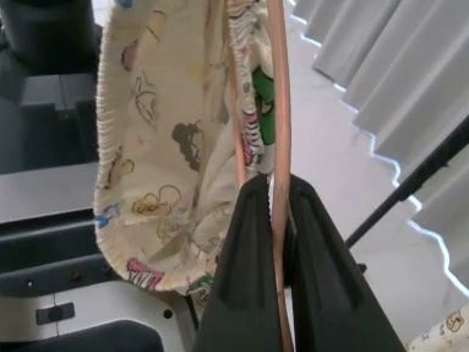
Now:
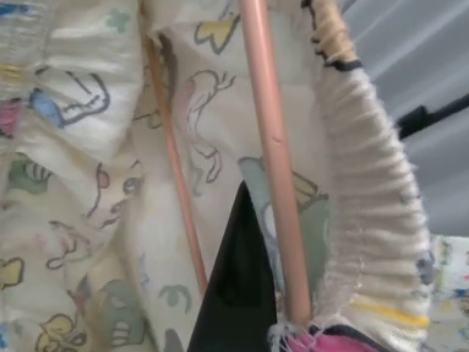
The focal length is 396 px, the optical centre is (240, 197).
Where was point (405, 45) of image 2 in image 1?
[438, 63]
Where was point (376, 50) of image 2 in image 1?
[410, 76]
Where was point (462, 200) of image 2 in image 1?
out of view
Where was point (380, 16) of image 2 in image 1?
[404, 45]
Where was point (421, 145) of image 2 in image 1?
out of view
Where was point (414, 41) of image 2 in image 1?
[446, 56]
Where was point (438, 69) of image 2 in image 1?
out of view
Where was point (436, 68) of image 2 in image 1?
out of view
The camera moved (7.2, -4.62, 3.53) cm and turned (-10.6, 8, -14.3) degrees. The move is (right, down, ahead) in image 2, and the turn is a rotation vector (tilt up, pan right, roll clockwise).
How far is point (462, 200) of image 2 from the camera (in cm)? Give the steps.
Match in image 1: out of view, so can't triangulate
Depth by eye ≈ 126.4 cm
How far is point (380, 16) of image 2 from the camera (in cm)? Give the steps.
Match in image 1: (404, 45)
Lens distortion: small
Corrected for the turn = (404, 45) rotated by (10.6, -8, 14.3) degrees = (395, 7)
Shift in x = 395 - 380 = 15 px
Pixels from centre = 395 - 240 = 155 px
Depth = (focal length · move right - pixels from centre · move ahead) / shift = (396 · 7.2 - 155 · 3.53) / 15 = (2851.2 - 547.15) / 15 = 2304.05 / 15 = 153.6 cm
